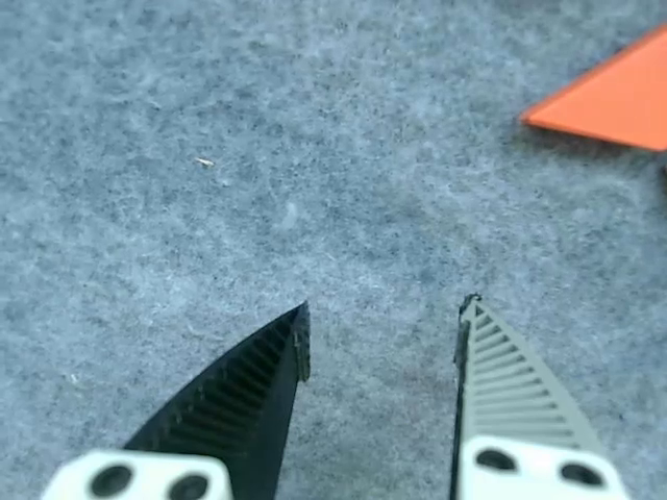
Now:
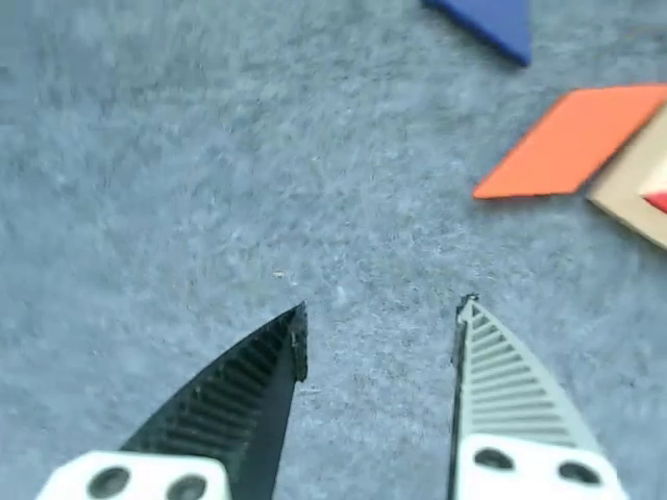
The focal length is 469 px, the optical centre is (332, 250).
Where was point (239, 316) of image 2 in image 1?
[131, 210]
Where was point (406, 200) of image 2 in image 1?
[424, 101]
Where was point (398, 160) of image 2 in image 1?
[428, 37]
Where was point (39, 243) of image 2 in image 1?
out of view
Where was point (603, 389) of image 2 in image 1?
[590, 413]
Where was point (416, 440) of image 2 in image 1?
[340, 426]
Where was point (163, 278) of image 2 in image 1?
[20, 123]
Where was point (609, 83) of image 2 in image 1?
out of view
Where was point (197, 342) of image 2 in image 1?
[59, 233]
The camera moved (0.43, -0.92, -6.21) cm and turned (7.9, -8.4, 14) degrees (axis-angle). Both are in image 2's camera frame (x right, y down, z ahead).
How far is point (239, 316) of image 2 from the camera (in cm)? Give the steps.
Same point in image 1: (131, 210)
Lens distortion: small
With the camera's turn undone = (131, 210) rotated by (-7.9, 8.4, -14) degrees = (211, 314)
Disparity in x = 211 - 239 = -28 px
Pixels from centre = 211 - 332 = -121 px
Depth = (focal length × move right - pixels from centre × move ahead) / disparity = (469 × 0.43 - (-121) × (-6.21)) / (-28) = (201.67 - 751.41) / (-28) = -549.74 / (-28) = 19.6 cm
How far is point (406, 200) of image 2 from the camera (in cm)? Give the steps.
Same point in image 1: (424, 101)
Lens distortion: small
With the camera's turn undone = (424, 101) rotated by (-7.9, 8.4, -14) degrees = (461, 139)
Disparity in y = 139 - 200 = -61 px
Pixels from centre = 139 - 250 = -111 px
Depth = (focal length × move down - pixels from centre × move ahead) / disparity = (469 × (-0.92) - (-111) × (-6.21)) / (-61) = (-431.48 - 689.31) / (-61) = -1120.79 / (-61) = 18.4 cm
